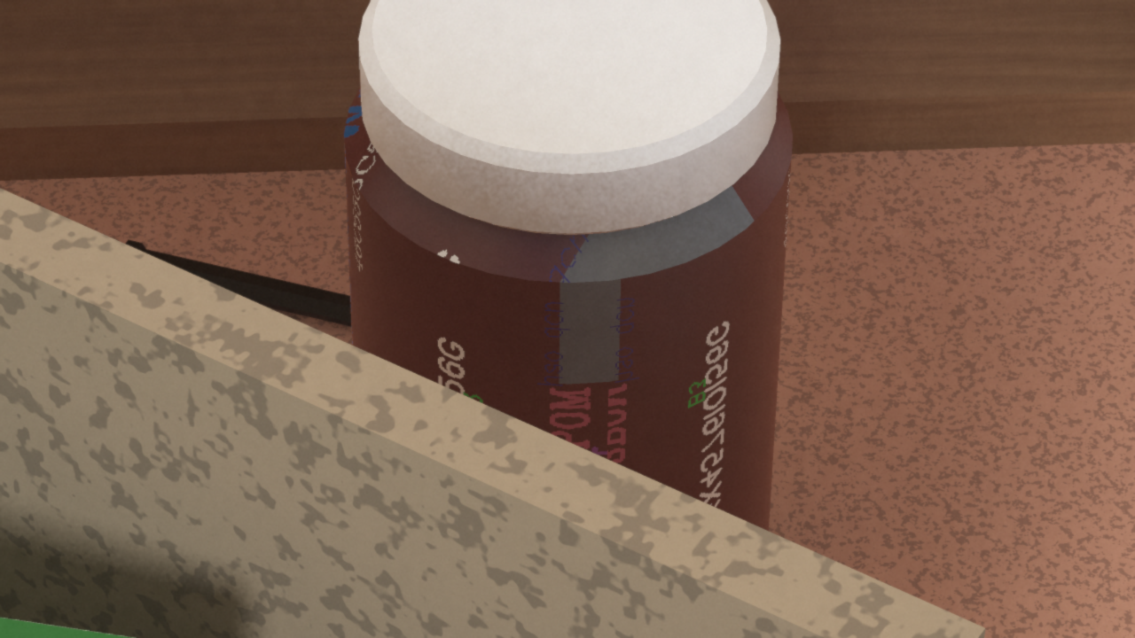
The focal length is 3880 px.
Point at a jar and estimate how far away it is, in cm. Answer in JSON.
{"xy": [582, 222], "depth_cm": 55.1}
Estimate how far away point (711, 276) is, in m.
0.564
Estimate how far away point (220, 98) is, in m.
0.716
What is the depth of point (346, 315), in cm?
68.6
